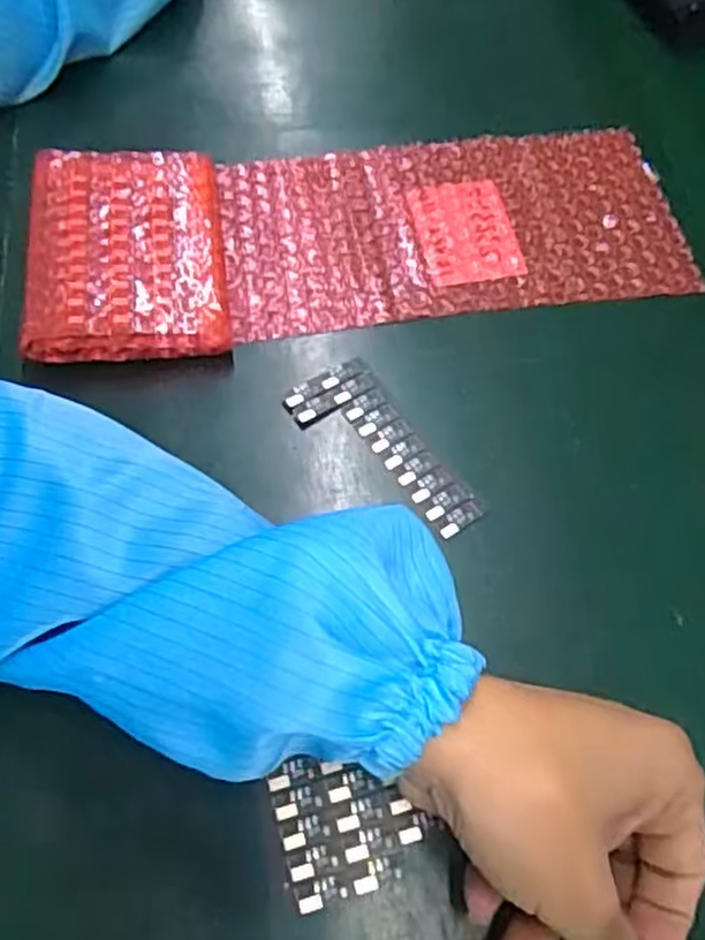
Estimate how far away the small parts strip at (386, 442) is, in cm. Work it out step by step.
Opposite edges: (314, 375), (452, 537)
Real size ≈ 9.6 cm
Apparent size = √((452 - 314)² + (537 - 375)²) = 213 px
Focal length ≈ 790 px
Distance = focal length · real size / apparent size = 790 · 9.6 / 213 = 35.6 cm
